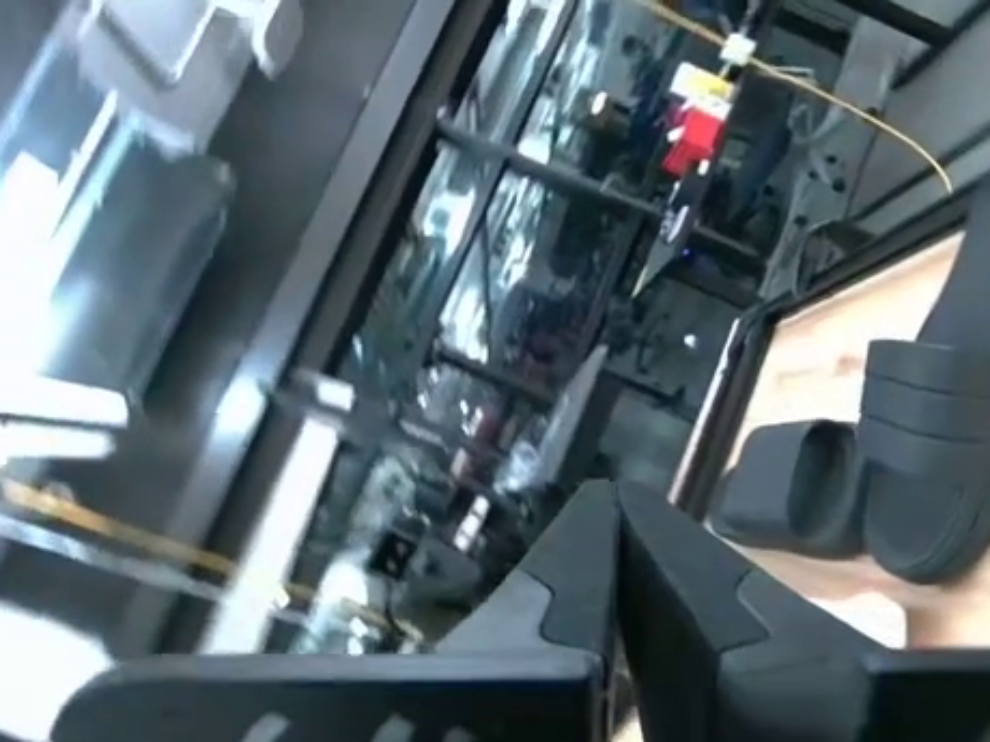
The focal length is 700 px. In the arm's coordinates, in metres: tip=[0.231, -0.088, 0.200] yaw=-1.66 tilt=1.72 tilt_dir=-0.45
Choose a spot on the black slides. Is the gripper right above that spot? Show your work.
Black slides: at (971, 368)
Spot straight below the gripper: right of the image
Offset right in the image ≈ 0.106 m (as if seen from straight overhead; perspective puts the point's pixel left of the landing spot)
Offset up in the image ≈ 0.222 m
Image right, in the arm's axes = (cos(yaw), sin(yaw)) = (cos(-1.66), sin(-1.66)) = (-0.089, -0.996)
Image up, in the arm's axes = (-sin(yaw), cos(yaw)) = (0.996, -0.089)
Move = offset right · image right + offset up · image up = 0.106 · (-0.089, -0.996) + 0.222 · (0.996, -0.089) = (0.212, -0.125) m
Goal = tip + move = (0.231, -0.088) + (0.212, -0.125) = (0.443, -0.213) m
Length of the move = √(0.212² + (-0.125)²) = 0.246 m
Lined up (within 0.02 m)? 0.246 ≥ 0.02, so no
